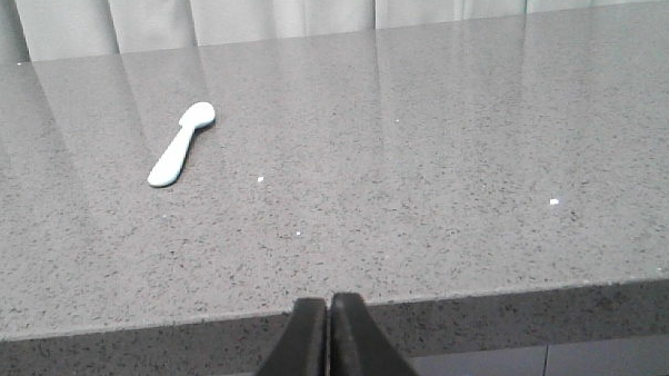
In order to align with the spoon at (181, 144), should the arm translate left or right?
The spoon at (181, 144) is positioned to the gripper's left.
How far must you still advance to be level with the spoon at (181, 144)?
Along the gripper's pointing direction, the spoon at (181, 144) lies ahead of the fingertips by 35.0 centimetres.
